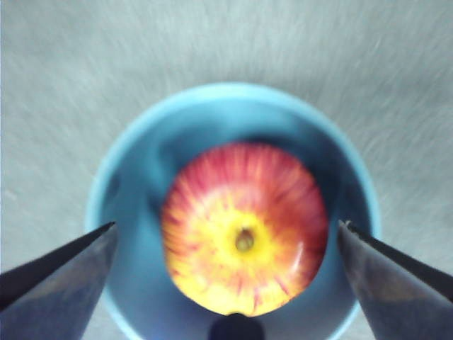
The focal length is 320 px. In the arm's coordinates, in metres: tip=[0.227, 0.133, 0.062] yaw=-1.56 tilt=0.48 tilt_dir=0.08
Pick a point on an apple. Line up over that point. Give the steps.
Apple: pixel (244, 228)
Spot straight below the gripper: (231, 230)
Offset right in the image ~ 0.005 m
Offset up in the image ~ 0.002 m
Image right, in the arm's axes = (cos(yaw), sin(yaw)) = (cos(-1.56), sin(-1.56)) = (0.011, -1.000)
Image up, in the arm's axes = (-sin(yaw), cos(yaw)) = (1.000, 0.011)
Move = offset right * image right + offset up * image up = 0.005 * (0.011, -1.000) + 0.002 * (1.000, 0.011) = (0.002, -0.005) m
Target = tip + move = (0.227, 0.133) + (0.002, -0.005) = (0.229, 0.128) m
Distance to move = sqrt(0.002**2 + (-0.005)**2) = 0.005 m
Lined up to begin with (within 0.02 m)? 0.005 < 0.02, so yes
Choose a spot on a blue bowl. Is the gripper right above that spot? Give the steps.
Blue bowl: pixel (134, 149)
Spot straight below the gripper: (231, 230)
Offset right in the image ~ -0.044 m
Offset up in the image ~ 0.035 m
Image right, in the arm's axes = (cos(yaw), sin(yaw)) = (cos(-1.56), sin(-1.56)) = (0.011, -1.000)
Image up, in the arm's axes = (-sin(yaw), cos(yaw)) = (1.000, 0.011)
Move = offset right * image right + offset up * image up = -0.044 * (0.011, -1.000) + 0.035 * (1.000, 0.011) = (0.035, 0.044) m
Target = tip + move = (0.227, 0.133) + (0.035, 0.044) = (0.262, 0.177) m
Distance to move = sqrt(0.035**2 + 0.044**2) = 0.056 m
Lined up (within 0.02 m)? 0.056 >= 0.02, so no
